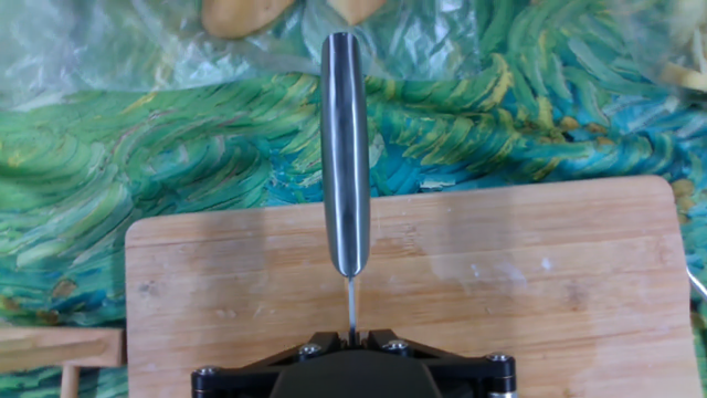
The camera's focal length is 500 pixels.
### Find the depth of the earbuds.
no earbuds in view

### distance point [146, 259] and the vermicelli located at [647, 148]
not visible

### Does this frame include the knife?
yep

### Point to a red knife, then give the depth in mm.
no red knife visible

